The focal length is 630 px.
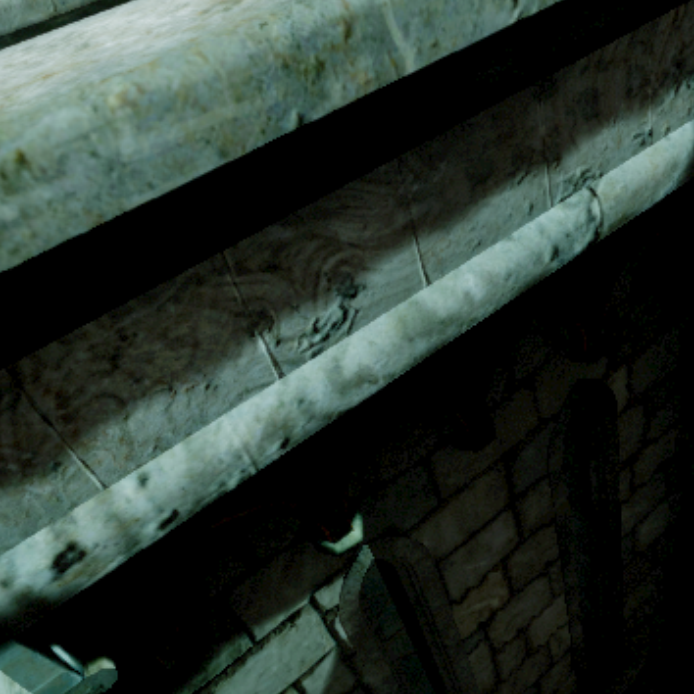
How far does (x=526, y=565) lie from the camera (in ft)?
9.02

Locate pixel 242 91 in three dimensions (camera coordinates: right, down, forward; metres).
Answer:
(-0.14, -0.36, 0.85)

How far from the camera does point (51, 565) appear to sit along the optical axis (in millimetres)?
1186

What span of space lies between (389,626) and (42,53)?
508 centimetres

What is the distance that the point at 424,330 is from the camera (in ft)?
4.64

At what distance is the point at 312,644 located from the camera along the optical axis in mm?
2170

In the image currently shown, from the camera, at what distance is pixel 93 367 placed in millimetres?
1092

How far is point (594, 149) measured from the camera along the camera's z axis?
4.93 ft

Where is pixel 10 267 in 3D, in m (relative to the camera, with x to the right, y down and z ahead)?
(-0.43, -0.10, 0.81)

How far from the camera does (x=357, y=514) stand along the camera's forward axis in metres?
1.95

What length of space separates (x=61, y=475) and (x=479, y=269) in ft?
3.15

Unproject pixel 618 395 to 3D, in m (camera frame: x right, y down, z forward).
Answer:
(1.11, 0.19, 2.53)

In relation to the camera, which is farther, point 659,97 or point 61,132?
point 659,97

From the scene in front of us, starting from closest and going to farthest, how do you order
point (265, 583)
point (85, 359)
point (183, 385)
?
point (85, 359) < point (183, 385) < point (265, 583)

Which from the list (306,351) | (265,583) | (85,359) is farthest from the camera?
(265,583)

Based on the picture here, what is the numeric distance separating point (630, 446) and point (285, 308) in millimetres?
2145

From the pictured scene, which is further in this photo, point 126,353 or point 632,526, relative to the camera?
point 632,526

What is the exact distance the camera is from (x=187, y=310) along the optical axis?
3.72 feet

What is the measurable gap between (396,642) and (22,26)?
4.96 metres

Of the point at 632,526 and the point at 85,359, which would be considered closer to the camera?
the point at 85,359

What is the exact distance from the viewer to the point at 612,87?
1.44 m

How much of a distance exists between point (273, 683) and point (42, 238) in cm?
183

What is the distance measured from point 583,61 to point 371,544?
1534 mm
